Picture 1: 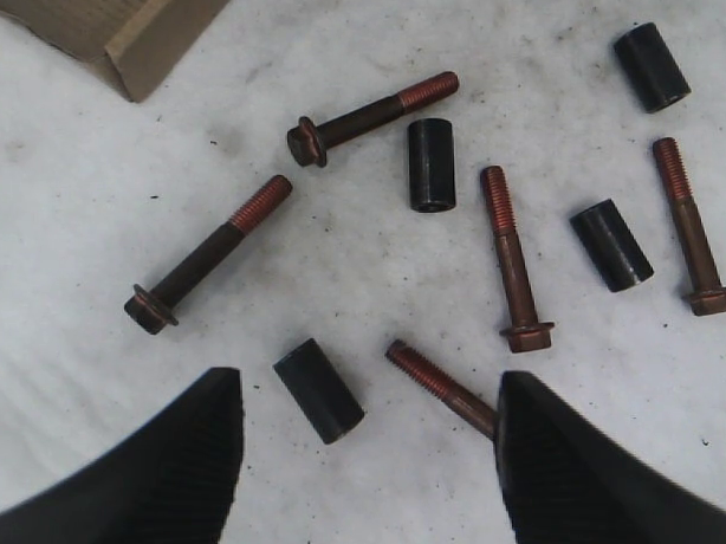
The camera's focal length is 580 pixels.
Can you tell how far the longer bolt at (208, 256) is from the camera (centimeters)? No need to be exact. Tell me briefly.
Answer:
Estimated at 21 cm.
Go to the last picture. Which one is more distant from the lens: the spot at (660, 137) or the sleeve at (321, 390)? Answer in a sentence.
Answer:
The farther one is the spot at (660, 137).
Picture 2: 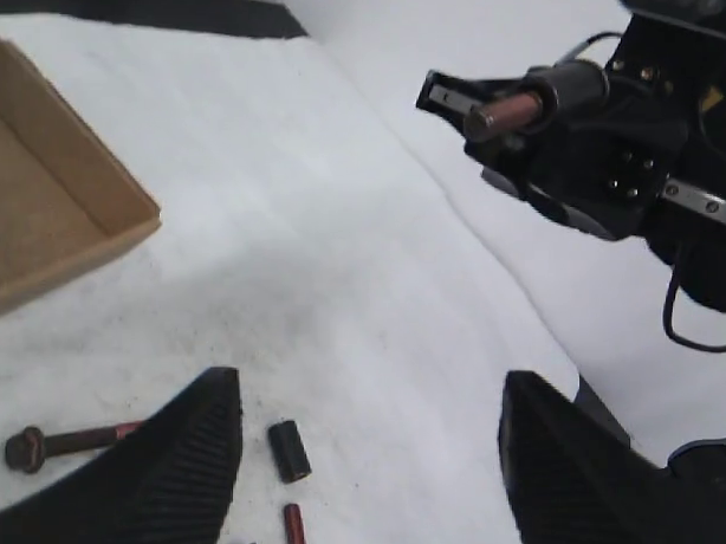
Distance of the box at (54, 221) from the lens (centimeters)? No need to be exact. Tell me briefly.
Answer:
34 cm, roughly.
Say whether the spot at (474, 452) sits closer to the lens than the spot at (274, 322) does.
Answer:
No
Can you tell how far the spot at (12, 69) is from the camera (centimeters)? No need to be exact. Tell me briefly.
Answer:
Around 34 cm.
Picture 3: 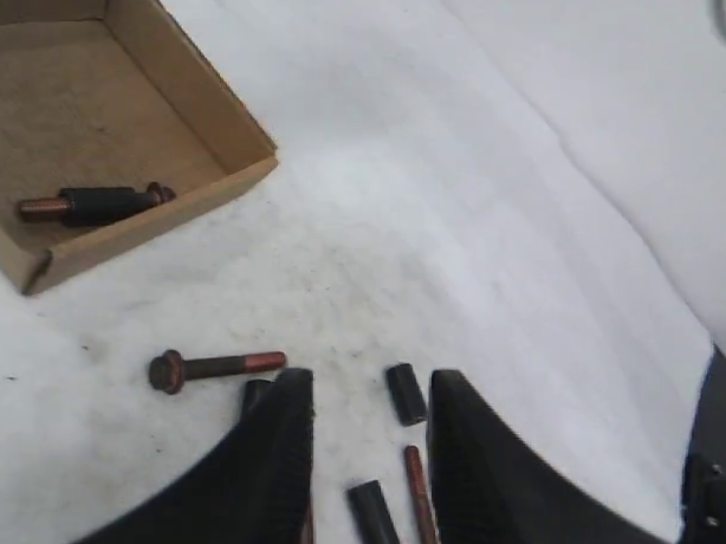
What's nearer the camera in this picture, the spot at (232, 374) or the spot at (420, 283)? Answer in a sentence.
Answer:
I'd say the spot at (232, 374).
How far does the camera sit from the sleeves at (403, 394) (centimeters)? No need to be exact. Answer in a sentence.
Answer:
The camera is 35 cm from the sleeves at (403, 394).
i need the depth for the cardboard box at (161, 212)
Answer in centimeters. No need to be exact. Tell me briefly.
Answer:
Approximately 27 cm.
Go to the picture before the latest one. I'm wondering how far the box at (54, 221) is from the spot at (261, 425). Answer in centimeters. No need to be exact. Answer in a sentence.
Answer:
That's roughly 17 cm.
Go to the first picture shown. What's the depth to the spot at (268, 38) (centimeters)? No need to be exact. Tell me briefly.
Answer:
About 23 cm from the camera.
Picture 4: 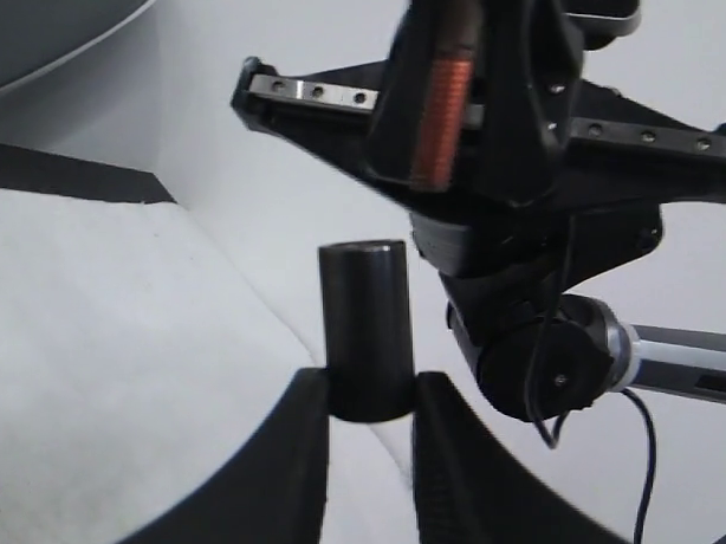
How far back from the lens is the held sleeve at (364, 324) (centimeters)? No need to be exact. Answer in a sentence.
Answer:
I'd say 11 cm.
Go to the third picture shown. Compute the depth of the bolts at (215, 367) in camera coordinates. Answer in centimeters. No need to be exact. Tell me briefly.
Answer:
Roughly 28 cm from the viewpoint.
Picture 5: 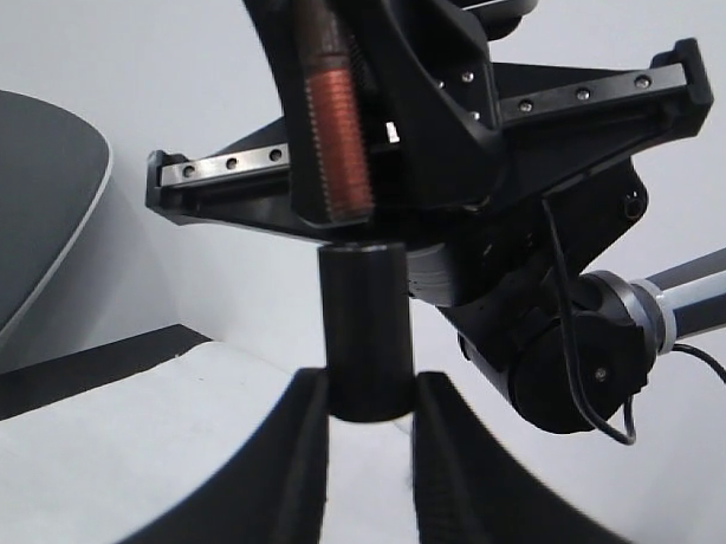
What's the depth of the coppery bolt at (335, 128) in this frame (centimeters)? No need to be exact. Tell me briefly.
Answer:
11 cm or so.
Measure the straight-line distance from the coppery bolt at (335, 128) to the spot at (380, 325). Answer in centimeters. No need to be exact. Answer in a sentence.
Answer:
They're about 4 cm apart.
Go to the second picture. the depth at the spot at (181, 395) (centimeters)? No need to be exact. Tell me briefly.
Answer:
Depth: 10 cm.
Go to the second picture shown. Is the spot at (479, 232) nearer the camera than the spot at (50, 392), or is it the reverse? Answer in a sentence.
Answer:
The spot at (50, 392) sits closer.
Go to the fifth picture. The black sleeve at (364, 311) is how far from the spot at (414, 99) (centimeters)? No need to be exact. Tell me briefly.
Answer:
Somewhere around 5 cm.
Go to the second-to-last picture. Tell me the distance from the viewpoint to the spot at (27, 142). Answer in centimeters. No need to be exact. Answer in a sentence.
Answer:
The camera is 82 cm from the spot at (27, 142).
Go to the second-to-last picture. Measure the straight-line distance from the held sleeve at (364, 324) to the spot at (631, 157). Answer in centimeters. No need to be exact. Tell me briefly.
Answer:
12 cm or so.
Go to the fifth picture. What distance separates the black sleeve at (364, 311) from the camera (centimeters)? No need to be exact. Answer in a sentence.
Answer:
It's roughly 11 cm from the lens.
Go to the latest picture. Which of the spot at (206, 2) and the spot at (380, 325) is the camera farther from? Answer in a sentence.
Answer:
The spot at (206, 2) sits farther back.
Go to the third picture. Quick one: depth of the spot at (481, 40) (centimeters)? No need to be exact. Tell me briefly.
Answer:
Maybe 74 cm.
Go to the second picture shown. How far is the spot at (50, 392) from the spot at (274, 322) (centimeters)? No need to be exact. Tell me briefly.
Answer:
Approximately 16 cm.
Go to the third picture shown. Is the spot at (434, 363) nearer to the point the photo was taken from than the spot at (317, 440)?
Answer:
No
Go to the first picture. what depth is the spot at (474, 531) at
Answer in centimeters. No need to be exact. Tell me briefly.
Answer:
Roughly 22 cm from the viewpoint.
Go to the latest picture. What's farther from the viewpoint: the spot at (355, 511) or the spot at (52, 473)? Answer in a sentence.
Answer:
The spot at (355, 511) is farther.
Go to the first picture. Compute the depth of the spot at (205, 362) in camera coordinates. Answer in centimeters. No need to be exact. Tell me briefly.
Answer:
21 cm, roughly.
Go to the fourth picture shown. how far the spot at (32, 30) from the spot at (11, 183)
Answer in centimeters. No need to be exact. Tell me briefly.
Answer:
Around 19 cm, point to point.
